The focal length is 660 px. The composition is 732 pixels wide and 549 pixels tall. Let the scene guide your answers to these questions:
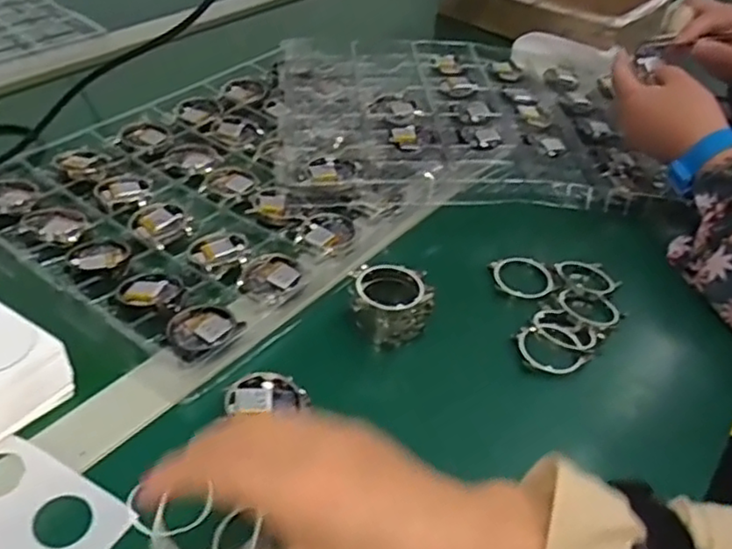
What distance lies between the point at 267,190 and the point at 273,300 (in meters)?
0.141

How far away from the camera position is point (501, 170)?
24.06 inches

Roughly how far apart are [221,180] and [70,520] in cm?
32.2

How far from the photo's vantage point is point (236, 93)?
28.06 inches

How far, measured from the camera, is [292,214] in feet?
1.816

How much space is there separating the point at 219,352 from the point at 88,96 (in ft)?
1.848

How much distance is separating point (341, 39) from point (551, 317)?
98.5 centimetres

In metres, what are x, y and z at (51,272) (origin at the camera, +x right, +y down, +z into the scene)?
(-0.223, -0.002, 0.476)

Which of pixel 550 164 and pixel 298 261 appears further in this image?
pixel 550 164

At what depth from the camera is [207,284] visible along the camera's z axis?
47.8cm

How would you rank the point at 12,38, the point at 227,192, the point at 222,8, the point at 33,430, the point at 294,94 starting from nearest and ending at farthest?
the point at 33,430, the point at 227,192, the point at 294,94, the point at 12,38, the point at 222,8

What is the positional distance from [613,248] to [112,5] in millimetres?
942

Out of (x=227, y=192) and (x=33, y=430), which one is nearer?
(x=33, y=430)

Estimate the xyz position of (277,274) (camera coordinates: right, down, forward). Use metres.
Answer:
(-0.066, 0.000, 0.492)

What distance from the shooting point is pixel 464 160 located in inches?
23.86

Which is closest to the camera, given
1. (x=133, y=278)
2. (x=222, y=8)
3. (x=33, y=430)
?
(x=33, y=430)

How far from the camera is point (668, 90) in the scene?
0.578 meters

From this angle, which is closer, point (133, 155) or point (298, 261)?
point (298, 261)

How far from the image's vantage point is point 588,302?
20.16 inches

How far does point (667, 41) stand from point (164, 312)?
510mm

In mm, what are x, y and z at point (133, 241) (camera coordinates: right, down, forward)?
(-178, -25, 511)

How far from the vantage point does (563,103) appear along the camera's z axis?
73.7cm

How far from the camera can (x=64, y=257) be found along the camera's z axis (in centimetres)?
49.1
